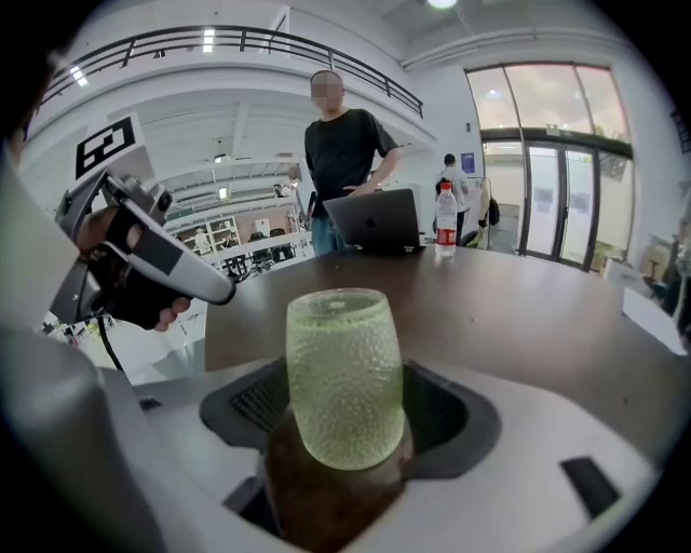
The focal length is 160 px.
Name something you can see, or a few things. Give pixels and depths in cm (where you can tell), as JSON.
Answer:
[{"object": "cup", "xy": [343, 367], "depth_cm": 6.7}, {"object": "dark T-shirt", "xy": [343, 150], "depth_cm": 74.5}, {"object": "clear bottle", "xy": [443, 215]}]

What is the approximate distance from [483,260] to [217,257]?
2133 millimetres

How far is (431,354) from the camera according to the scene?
16.6 cm

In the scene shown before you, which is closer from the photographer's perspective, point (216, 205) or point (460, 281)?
point (460, 281)

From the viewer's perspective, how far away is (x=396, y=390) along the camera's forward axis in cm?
7.7

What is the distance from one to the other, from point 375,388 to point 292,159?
198.0 cm

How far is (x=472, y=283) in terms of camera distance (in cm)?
29.9

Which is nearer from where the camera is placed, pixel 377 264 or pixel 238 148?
pixel 377 264

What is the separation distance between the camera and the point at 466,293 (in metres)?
0.27

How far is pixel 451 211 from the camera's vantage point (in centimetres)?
42.4

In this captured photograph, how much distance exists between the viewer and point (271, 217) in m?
4.40

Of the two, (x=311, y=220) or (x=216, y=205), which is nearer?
(x=311, y=220)

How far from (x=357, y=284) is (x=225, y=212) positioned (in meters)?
1.58

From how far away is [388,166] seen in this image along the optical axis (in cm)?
77.8

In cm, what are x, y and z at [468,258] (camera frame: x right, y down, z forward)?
(37.7, -6.1, 43.8)

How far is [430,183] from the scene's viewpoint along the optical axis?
3.32 metres

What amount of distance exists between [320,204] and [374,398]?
38.37 inches

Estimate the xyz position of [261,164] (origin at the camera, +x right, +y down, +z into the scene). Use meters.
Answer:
(-0.868, -1.159, 1.354)
